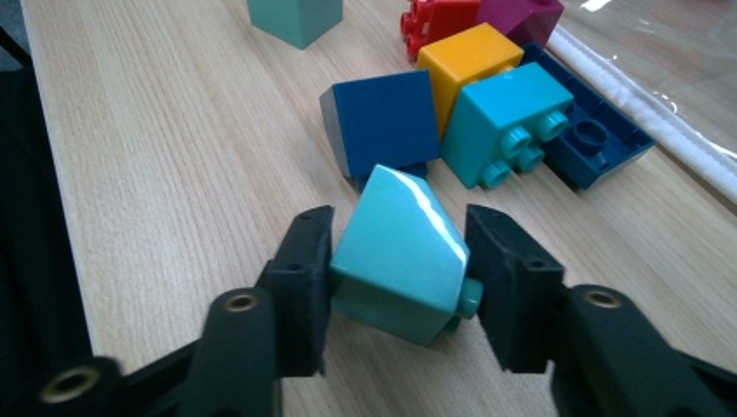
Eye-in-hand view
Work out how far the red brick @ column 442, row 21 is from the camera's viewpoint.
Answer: Approximately 14.7 cm
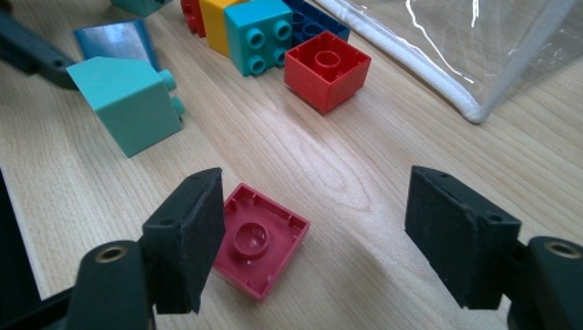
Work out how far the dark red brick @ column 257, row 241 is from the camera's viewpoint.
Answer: Approximately 11.3 cm
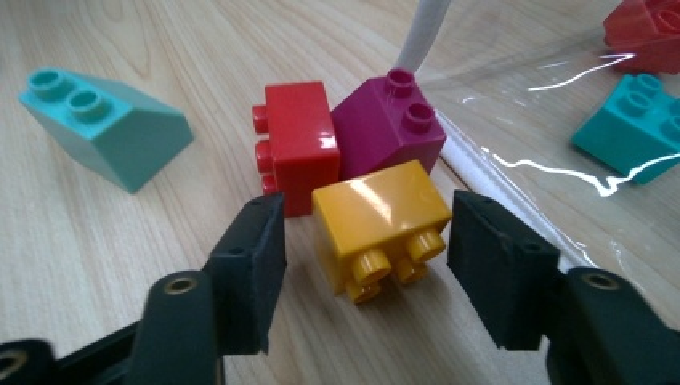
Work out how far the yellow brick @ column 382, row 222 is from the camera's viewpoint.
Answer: Approximately 8.7 cm
